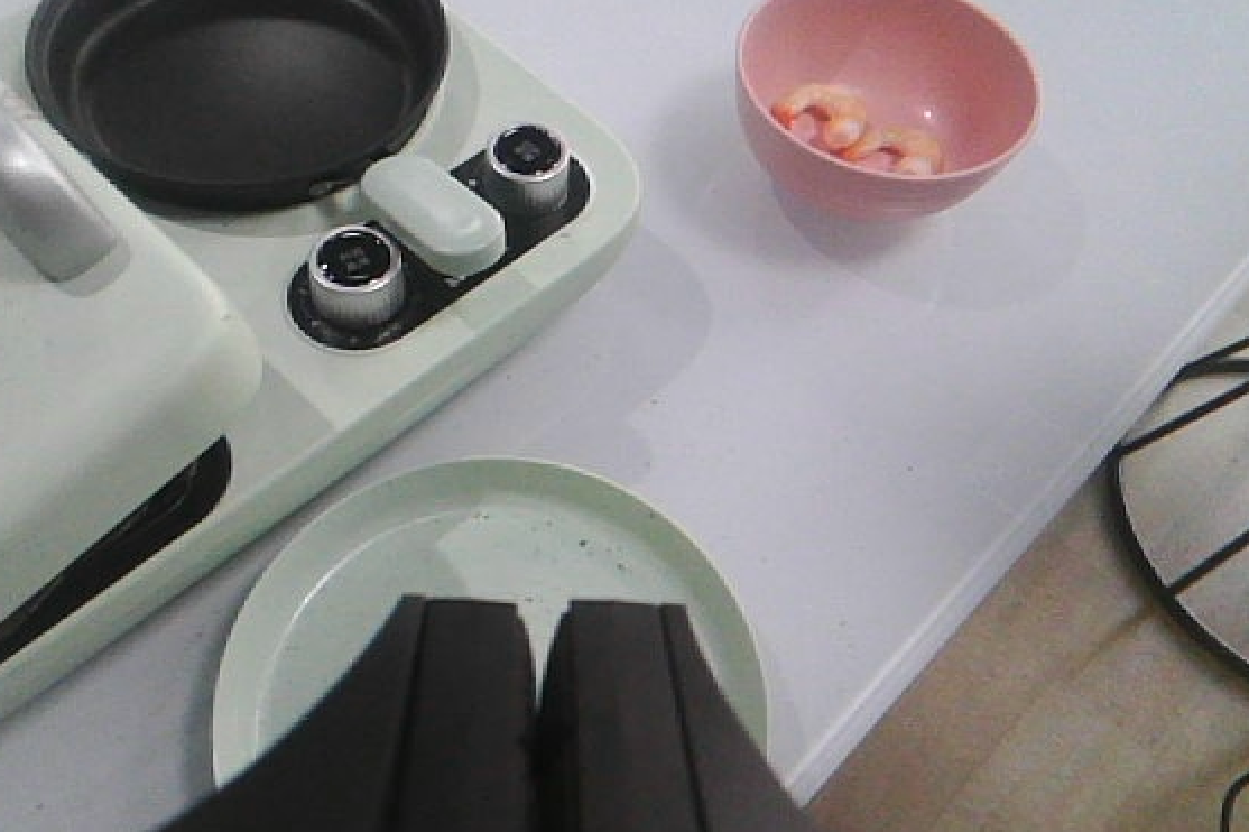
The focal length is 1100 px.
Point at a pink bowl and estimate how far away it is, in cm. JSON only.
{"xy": [933, 66], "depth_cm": 53.3}
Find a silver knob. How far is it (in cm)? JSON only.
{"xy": [355, 261], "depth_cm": 38.8}
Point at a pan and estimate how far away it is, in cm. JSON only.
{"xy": [225, 75], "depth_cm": 47.6}
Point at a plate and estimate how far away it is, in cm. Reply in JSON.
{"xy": [539, 537], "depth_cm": 41.7}
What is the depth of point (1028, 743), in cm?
124.1
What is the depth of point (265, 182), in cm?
40.9
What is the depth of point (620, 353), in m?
0.473
